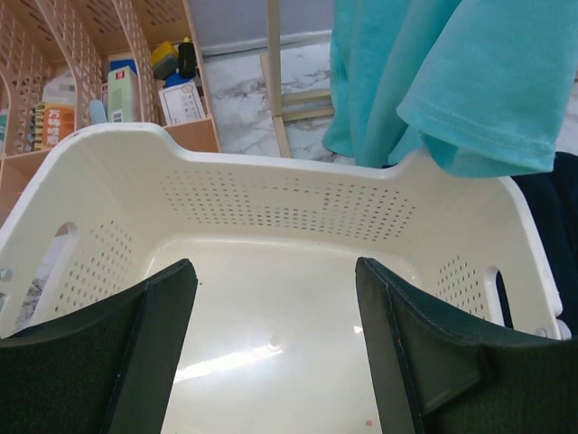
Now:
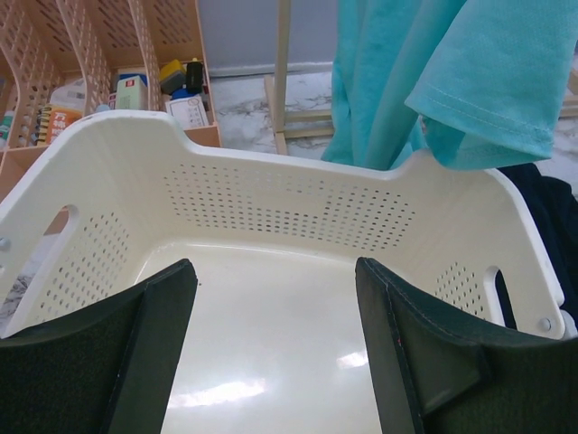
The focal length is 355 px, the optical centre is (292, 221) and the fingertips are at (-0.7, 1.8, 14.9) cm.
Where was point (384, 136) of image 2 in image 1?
[381, 130]
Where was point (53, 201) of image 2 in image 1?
[51, 221]
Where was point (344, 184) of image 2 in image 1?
[341, 183]
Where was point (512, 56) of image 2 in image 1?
[509, 70]
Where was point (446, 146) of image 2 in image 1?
[443, 149]
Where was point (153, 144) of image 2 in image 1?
[144, 154]
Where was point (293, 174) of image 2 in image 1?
[288, 175]
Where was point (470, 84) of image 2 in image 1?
[464, 98]
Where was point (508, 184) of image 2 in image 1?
[510, 184]
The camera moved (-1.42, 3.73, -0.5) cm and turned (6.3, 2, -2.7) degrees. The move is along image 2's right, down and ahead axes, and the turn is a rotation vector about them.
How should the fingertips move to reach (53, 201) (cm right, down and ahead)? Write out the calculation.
Same point in image 1: (51, 221)
Lens distortion: small
Without the rotation = (51, 221) rotated by (-6.3, -2, 2.7) degrees = (31, 249)
Parallax in y = 249 - 201 = 48 px
Pixels from centre = 249 - 221 = 28 px
Depth = (focal length · move down - pixels from centre · move ahead) / parallax = (355 · 3.73 - 28 · (-0.5)) / 48 = (1324.15 - (-14)) / 48 = 1338.15 / 48 = 27.9 cm
Right of the camera ≈ -19.0 cm
Down from the camera ≈ -1.6 cm
From the fingertips = (right, down, depth) - fingertips = (-19.0, -1.6, 27.9) - (-0.7, 1.8, 14.9) = (-18.3, -3.4, 13.0) cm
Between the fingers? no
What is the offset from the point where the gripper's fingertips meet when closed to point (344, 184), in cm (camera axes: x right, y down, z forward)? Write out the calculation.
Same point in image 1: (341, 183)
Lens distortion: small
Without the rotation = (341, 183) rotated by (-6.3, -2, 2.7) degrees = (329, 224)
Parallax in y = 224 - 184 = 40 px
Pixels from centre = 224 - 221 = 3 px
Depth = (focal length · move down - pixels from centre · move ahead) / parallax = (355 · 3.73 - 3 · (-0.5)) / 40 = (1324.15 - (-1.5)) / 40 = 1325.65 / 40 = 33.1 cm
Right of the camera = (x - centre x) · depth / focal length = (344 - 292) · 33.1 / 355 = 4.8 cm
Down from the camera = (y - centre y) · depth / focal length = (184 - 221) · 33.1 / 355 = -3.4 cm
From the fingertips = (right, down, depth) - fingertips = (4.8, -3.4, 33.1) - (-0.7, 1.8, 14.9) = (5.5, -5.2, 18.2) cm
Between the fingers? no
